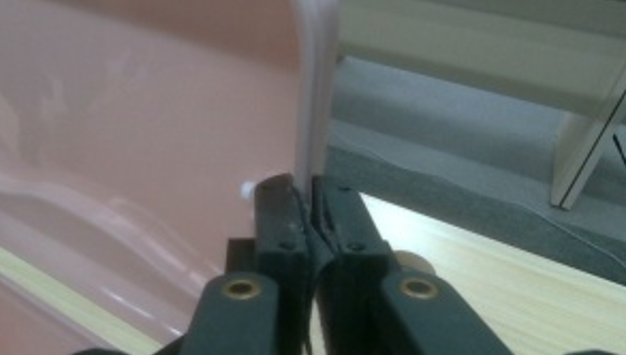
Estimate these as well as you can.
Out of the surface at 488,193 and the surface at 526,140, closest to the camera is the surface at 488,193.
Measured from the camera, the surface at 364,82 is 228cm away.
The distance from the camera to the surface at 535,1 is 136cm.
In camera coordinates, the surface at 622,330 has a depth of 40cm.
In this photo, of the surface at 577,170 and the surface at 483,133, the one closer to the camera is the surface at 577,170.
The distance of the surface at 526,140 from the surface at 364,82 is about 75cm.
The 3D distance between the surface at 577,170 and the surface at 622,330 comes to 124cm.
